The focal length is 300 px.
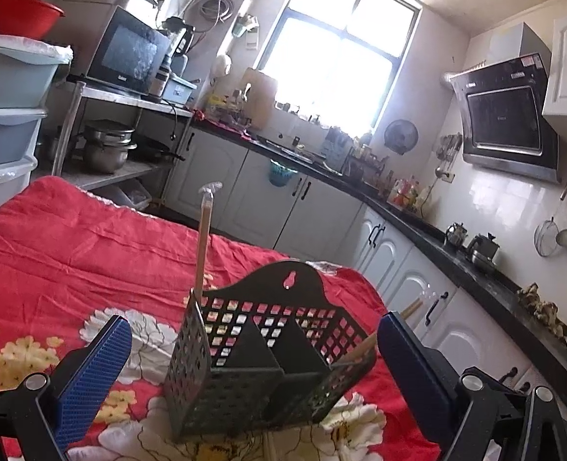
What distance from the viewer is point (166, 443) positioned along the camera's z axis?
0.622 feet

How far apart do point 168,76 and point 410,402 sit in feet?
4.93

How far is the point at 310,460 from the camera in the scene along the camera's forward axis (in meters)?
0.24

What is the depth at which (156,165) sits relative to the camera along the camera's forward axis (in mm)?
1615

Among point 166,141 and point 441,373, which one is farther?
point 166,141

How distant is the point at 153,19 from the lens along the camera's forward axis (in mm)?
1326

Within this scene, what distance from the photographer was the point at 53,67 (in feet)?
1.75

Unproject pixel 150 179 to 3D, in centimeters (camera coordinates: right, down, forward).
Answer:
(-85.1, -33.4, 179.9)

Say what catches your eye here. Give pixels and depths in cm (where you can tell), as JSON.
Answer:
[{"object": "black perforated utensil holder", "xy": [265, 366]}, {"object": "red floral cloth", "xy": [53, 259], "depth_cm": 31.5}]

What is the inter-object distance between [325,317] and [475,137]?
6.183 feet

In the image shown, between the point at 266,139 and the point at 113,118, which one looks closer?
the point at 113,118

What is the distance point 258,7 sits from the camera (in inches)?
81.38

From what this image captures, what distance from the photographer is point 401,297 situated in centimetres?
111.0

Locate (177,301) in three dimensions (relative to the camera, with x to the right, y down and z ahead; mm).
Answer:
(-140, 94, 378)

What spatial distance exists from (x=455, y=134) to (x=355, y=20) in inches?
51.98

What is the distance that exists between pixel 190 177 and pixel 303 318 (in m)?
1.80

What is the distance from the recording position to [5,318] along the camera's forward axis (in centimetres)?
19.5

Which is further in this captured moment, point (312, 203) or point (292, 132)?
point (292, 132)
